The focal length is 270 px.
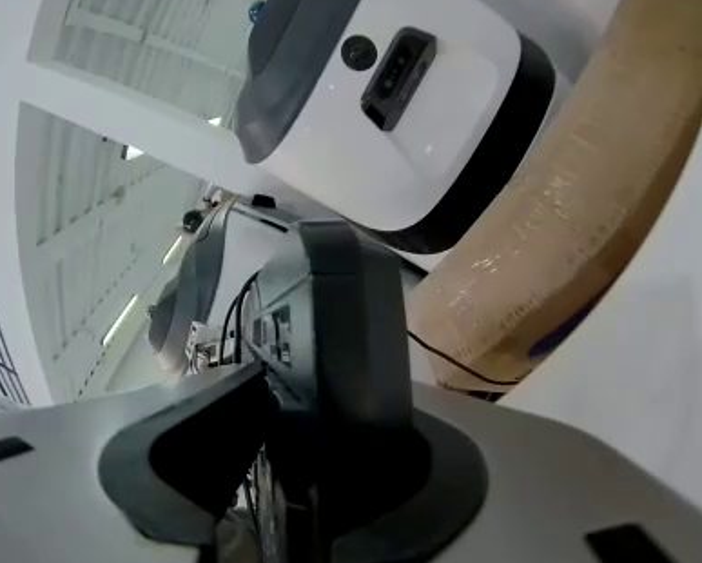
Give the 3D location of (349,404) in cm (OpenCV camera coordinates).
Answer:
(0.0, 2.9, 6.3)

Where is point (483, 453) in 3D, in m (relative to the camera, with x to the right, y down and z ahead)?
(0.033, 0.042, 0.063)

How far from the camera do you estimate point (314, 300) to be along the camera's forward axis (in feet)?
0.210

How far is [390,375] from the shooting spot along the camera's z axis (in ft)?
0.222

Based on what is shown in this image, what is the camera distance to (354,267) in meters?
0.068

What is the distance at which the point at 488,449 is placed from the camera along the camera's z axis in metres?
0.064

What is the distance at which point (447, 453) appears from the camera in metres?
0.062

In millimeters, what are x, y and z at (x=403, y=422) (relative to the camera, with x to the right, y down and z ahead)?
(13, 34, 66)

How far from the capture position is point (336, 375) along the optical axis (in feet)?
0.209

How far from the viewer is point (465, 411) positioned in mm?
78

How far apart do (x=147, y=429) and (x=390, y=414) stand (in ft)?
0.194

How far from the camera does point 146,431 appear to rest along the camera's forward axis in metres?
0.053

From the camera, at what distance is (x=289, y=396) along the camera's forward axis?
0.078 m
